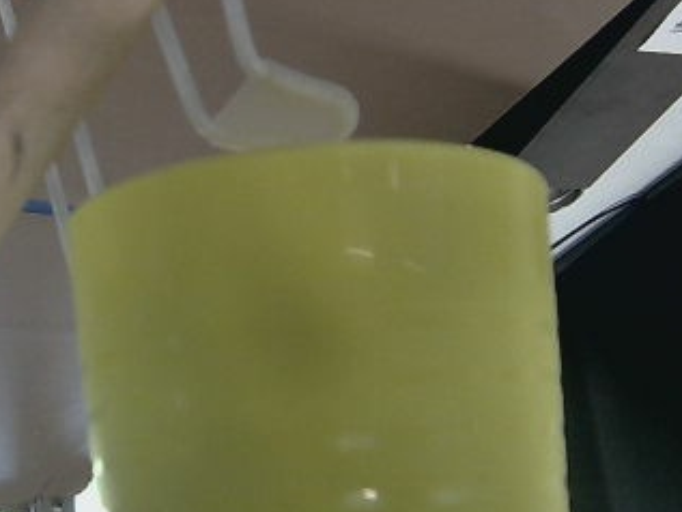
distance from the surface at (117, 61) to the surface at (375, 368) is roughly 5 centimeters
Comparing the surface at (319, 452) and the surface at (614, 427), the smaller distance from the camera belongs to the surface at (319, 452).
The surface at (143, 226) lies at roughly 11 centimeters from the camera.
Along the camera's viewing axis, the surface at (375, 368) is 10 centimeters out.
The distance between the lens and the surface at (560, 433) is 13 centimeters.
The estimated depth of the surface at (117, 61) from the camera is 12 centimeters.
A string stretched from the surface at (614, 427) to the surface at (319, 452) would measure 49 centimeters.
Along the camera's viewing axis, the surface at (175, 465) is 11 centimeters out.
